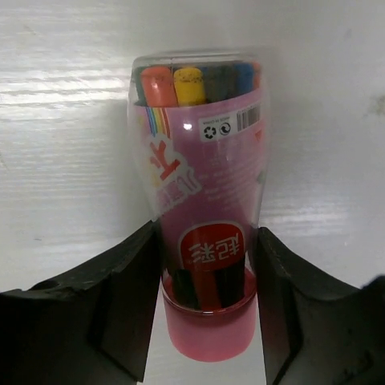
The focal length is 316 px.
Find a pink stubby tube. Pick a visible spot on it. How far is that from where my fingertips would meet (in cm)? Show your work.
Where the fingertips would meet: at (208, 230), depth ≈ 14.9 cm
Pink stubby tube: at (203, 185), depth ≈ 10.2 cm
Ahead = object depth - fingertip depth = 10.2 - 14.9 = -4.7 cm
Right of the fingertips ≈ 0.0 cm
Down from the fingertips ≈ -2.0 cm
Straight-line distance = √(ahead² + right² + down²) = √((-4.7)² + 0.0² + (-2.0)²) = 5.1 cm
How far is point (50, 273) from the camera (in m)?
0.153
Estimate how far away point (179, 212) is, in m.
0.108
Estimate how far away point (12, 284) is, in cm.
15.2
